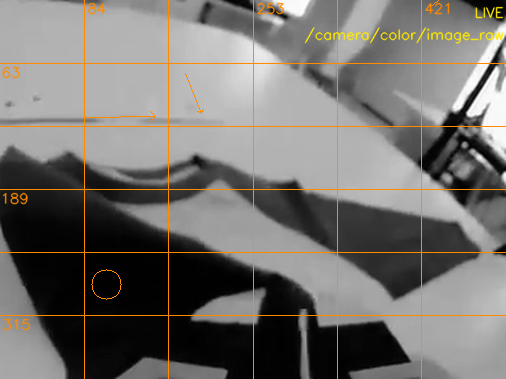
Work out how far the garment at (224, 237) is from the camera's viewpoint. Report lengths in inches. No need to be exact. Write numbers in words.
Eight inches.
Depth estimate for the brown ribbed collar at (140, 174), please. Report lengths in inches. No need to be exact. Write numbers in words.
Nine inches.
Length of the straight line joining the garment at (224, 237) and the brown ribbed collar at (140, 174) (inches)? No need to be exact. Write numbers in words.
Three inches.
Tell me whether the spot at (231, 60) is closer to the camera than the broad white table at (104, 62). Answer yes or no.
No.
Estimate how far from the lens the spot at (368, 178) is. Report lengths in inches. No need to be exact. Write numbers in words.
Seventeen inches.
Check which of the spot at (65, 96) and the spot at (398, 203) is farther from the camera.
The spot at (398, 203).
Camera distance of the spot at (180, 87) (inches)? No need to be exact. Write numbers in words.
Sixteen inches.
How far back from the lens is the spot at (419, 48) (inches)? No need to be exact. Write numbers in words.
One hundred thirty-six inches.
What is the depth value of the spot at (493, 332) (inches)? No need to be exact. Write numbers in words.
Nine inches.
